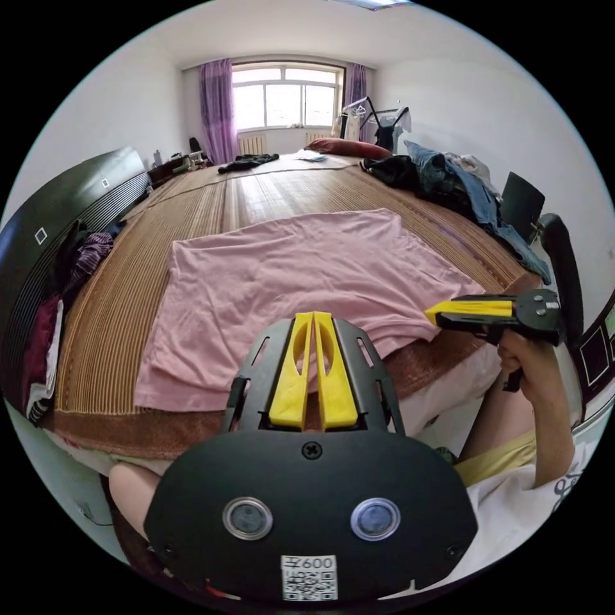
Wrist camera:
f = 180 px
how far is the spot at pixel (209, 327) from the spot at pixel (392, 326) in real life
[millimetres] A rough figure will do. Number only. 471
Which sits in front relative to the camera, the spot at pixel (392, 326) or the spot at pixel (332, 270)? spot at pixel (392, 326)
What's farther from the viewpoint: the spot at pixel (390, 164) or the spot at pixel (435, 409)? spot at pixel (390, 164)
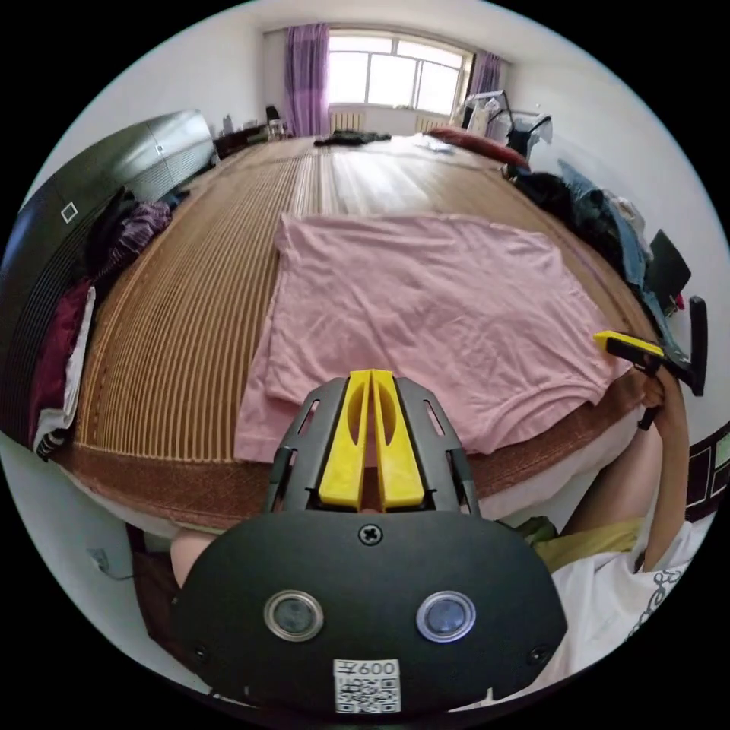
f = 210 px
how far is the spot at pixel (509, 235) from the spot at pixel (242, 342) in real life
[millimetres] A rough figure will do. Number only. 949
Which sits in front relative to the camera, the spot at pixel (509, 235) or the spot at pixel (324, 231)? spot at pixel (324, 231)
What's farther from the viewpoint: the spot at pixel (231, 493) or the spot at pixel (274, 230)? spot at pixel (274, 230)
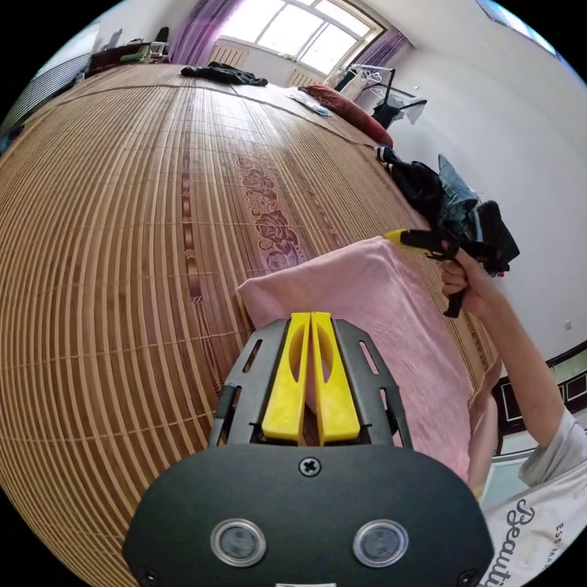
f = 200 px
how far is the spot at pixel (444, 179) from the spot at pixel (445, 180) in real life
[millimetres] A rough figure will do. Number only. 12
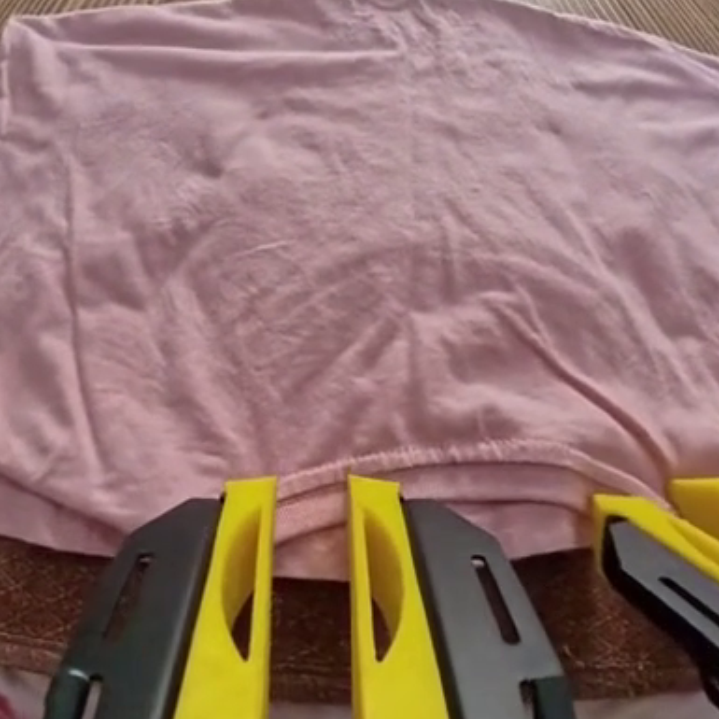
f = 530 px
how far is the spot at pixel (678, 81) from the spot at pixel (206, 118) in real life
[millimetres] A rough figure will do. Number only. 616
